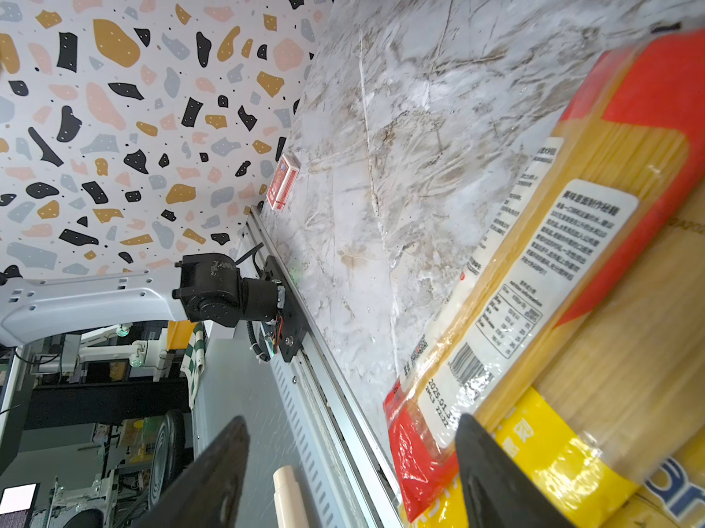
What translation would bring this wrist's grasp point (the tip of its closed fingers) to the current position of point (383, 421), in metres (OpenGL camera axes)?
(0.031, -0.092, -0.190)

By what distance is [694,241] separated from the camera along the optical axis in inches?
5.01

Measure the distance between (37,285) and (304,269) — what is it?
32.1 cm

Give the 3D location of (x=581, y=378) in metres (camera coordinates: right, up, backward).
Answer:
(0.117, -0.054, -0.151)

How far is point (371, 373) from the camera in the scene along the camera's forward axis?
30.8 centimetres

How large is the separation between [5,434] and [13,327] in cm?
54.8

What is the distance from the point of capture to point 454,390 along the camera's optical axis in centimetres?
18.6

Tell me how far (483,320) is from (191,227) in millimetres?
689

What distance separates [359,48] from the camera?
43.8cm

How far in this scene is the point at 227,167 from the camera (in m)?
0.661

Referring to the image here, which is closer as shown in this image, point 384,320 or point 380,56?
point 384,320

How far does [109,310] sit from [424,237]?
15.27 inches

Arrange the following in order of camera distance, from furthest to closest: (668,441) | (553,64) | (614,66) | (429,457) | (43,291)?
(43,291) → (553,64) → (429,457) → (614,66) → (668,441)

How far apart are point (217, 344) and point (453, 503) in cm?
70.1

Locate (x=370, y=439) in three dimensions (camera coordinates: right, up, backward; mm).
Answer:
(18, -161, -293)

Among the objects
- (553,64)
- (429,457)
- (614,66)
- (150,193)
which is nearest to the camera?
(614,66)

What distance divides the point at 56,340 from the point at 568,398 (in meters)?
1.002

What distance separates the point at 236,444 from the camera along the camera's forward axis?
85mm

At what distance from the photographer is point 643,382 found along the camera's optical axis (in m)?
0.134

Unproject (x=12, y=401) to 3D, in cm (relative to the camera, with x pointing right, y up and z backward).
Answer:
(-74.1, -28.2, -64.8)

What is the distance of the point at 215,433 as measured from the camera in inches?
25.68

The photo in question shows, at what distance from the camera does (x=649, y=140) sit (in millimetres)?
133

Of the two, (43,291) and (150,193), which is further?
(150,193)

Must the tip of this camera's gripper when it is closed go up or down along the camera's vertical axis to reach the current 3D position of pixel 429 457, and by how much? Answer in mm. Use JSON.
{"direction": "down", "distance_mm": 67}

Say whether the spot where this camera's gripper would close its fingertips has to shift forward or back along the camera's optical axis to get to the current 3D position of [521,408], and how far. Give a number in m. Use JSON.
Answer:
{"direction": "forward", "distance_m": 0.076}

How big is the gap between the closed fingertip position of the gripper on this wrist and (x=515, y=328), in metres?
0.114

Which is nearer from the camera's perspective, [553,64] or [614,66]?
[614,66]
